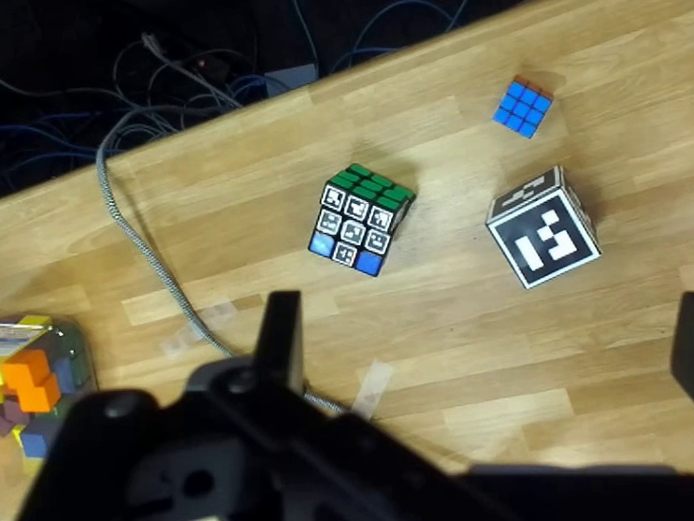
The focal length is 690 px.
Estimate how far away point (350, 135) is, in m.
0.532
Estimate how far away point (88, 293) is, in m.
0.635
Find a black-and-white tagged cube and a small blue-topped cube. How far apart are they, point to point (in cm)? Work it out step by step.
Black-and-white tagged cube: pixel (544, 235), depth ≈ 46.3 cm
Small blue-topped cube: pixel (524, 107), depth ≈ 46.4 cm
Gap across the image ≈ 8.8 cm
Depth gap = 46.4 - 46.3 = 0.1 cm
Straight-line distance = sqrt(gap across the image^2 + depth gap^2) = sqrt(8.8^2 + 0.1^2) = 8.8 cm
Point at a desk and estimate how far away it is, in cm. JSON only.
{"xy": [476, 398], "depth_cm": 58.0}
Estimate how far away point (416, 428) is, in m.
0.604
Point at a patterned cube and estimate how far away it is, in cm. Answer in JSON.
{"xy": [354, 224], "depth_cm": 48.9}
